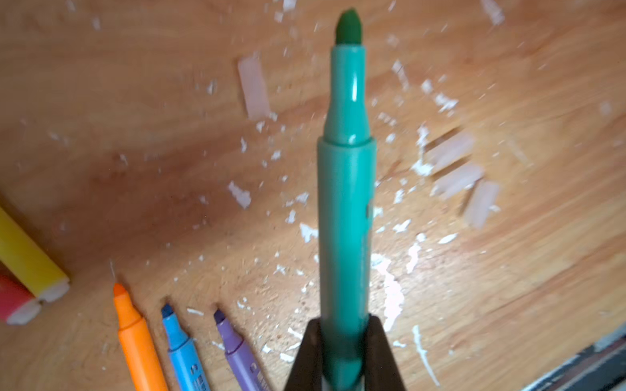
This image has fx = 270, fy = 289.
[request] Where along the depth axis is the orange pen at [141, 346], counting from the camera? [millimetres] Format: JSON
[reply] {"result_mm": 188}
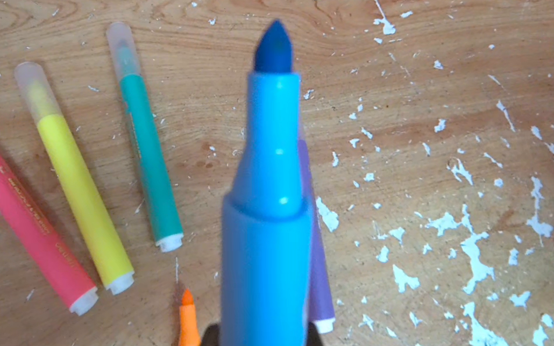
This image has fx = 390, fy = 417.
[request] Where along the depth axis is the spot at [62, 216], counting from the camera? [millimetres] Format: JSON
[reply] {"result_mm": 214}
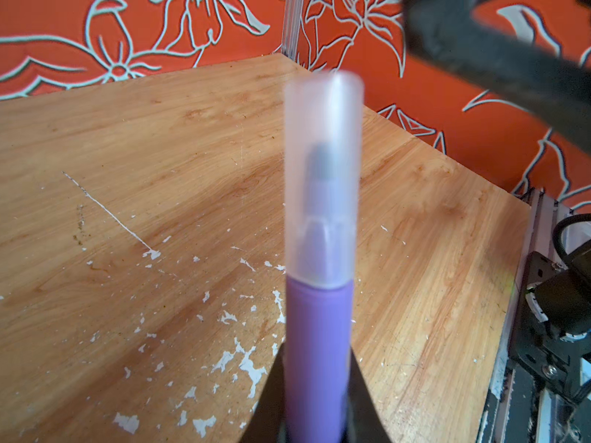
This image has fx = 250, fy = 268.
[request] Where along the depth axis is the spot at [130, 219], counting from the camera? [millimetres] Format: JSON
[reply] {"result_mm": 309}
